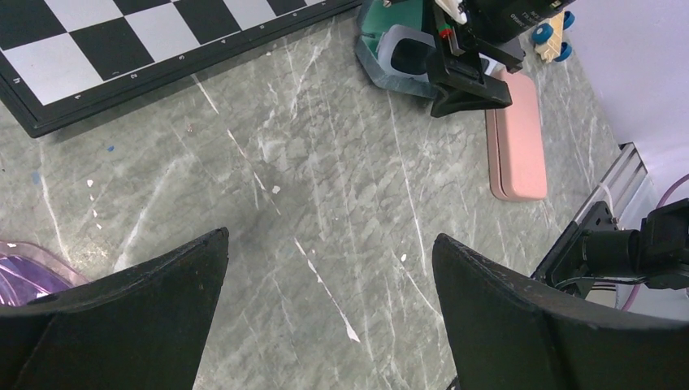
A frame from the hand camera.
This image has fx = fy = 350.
What's the distance to the table @ column 325, row 162 from the camera position, in mm? Just the number.
Answer:
320
checking depth order, the chessboard @ column 122, row 49 or the surface at column 580, row 309 nearer the camera?
Answer:
surface at column 580, row 309
Which one's nearer, the surface at column 642, row 118 or the purple sunglasses @ column 24, row 272?
Answer:
purple sunglasses @ column 24, row 272
